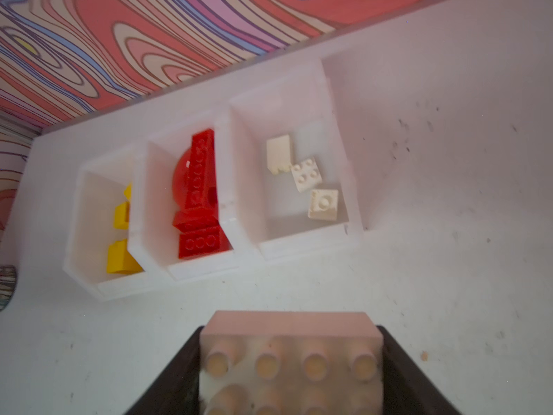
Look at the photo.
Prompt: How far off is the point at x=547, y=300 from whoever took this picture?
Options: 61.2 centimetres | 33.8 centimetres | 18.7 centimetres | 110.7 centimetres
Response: 18.7 centimetres

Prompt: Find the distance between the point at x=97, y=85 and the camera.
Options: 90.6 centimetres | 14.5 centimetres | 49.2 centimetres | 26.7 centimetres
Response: 49.2 centimetres

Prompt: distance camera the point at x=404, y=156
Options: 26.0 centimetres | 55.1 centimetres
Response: 26.0 centimetres

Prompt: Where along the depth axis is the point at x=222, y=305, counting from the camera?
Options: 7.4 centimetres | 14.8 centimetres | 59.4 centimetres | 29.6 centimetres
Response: 29.6 centimetres

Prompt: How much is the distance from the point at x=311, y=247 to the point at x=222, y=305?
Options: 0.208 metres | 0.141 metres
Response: 0.141 metres

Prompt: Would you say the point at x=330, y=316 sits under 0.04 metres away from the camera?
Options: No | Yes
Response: No

